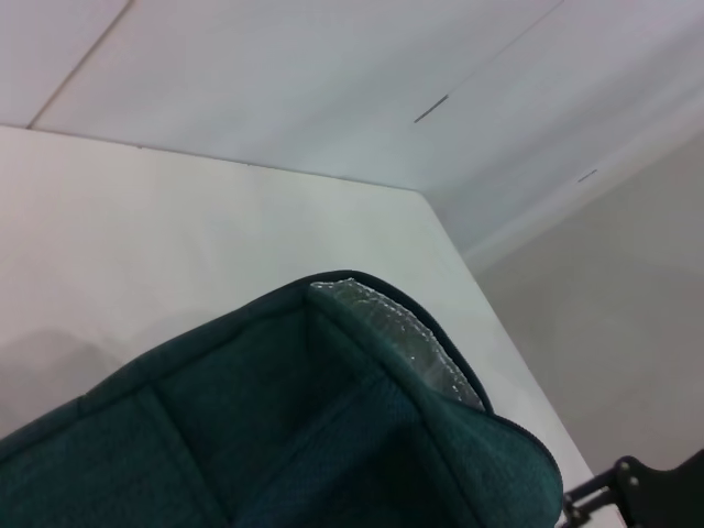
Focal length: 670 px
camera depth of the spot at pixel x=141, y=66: 42.2 cm.
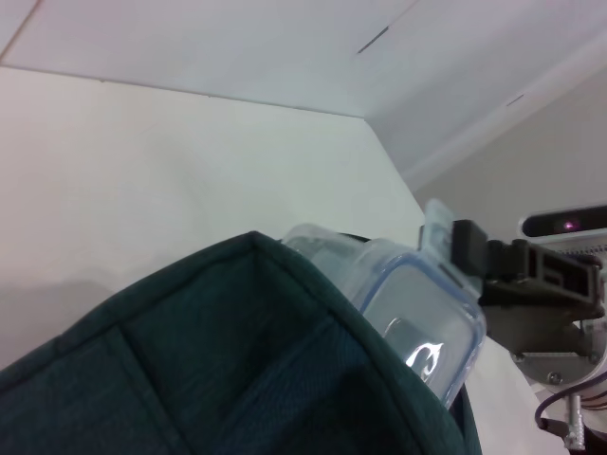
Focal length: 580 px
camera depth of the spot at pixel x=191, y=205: 46.7 cm.
